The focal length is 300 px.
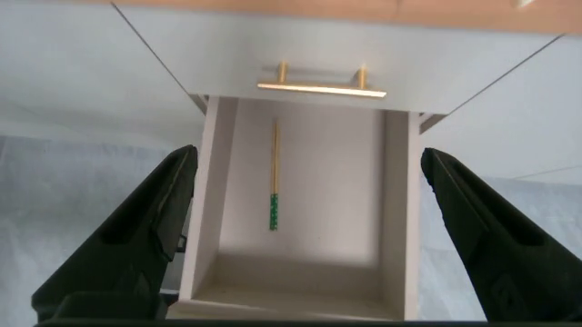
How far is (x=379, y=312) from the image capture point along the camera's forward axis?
452mm

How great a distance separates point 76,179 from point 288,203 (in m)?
0.801

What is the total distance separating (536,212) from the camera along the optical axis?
90.7 centimetres

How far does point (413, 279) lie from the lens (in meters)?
0.416

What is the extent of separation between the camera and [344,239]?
55.8cm

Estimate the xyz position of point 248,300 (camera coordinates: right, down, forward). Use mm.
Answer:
(-65, 217, 462)

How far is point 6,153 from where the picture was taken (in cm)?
97.6

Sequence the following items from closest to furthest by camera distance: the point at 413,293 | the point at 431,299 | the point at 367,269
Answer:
the point at 413,293
the point at 367,269
the point at 431,299

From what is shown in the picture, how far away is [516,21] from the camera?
0.746ft

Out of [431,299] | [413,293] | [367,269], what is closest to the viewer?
[413,293]

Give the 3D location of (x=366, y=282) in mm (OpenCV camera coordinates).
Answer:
(141, 223, 542)

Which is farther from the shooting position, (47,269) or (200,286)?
(47,269)

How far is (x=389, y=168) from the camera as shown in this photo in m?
0.542

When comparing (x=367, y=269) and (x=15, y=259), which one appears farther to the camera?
(x=15, y=259)

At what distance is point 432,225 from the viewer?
0.915m

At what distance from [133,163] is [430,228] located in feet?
3.196

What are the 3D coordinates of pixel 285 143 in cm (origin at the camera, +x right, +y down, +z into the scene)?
(-0.9, -3.9, 58.5)

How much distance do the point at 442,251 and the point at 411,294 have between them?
584mm

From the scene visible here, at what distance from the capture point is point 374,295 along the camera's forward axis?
0.537 metres

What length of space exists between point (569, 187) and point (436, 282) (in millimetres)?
512

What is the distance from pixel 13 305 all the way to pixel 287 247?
969 mm

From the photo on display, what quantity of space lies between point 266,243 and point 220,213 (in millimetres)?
105

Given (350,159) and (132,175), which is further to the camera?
(132,175)
